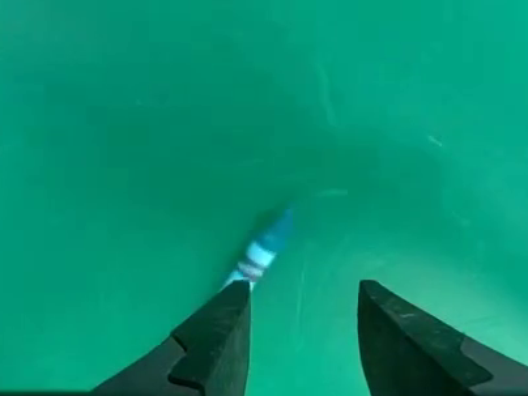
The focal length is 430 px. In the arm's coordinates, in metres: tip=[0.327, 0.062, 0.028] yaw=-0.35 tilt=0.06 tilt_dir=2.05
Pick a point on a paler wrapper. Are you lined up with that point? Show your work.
Paler wrapper: pixel (264, 248)
Going straight down, the gripper lands at: (310, 259)
Offset right in the image: about -0.014 m
Offset up in the image: about 0.004 m
Image right, in the arm's axes = (cos(yaw), sin(yaw)) = (cos(-0.35), sin(-0.35)) = (0.939, -0.343)
Image up, in the arm's axes = (-sin(yaw), cos(yaw)) = (0.343, 0.939)
Move = offset right * image right + offset up * image up = -0.014 * (0.939, -0.343) + 0.004 * (0.343, 0.939) = (-0.012, 0.009) m
Target = tip + move = (0.327, 0.062) + (-0.012, 0.009) = (0.315, 0.071) m
Distance to move = sqrt((-0.012)^2 + 0.009^2) = 0.015 m
Lined up (within 0.02 m)? 0.015 < 0.02, so yes
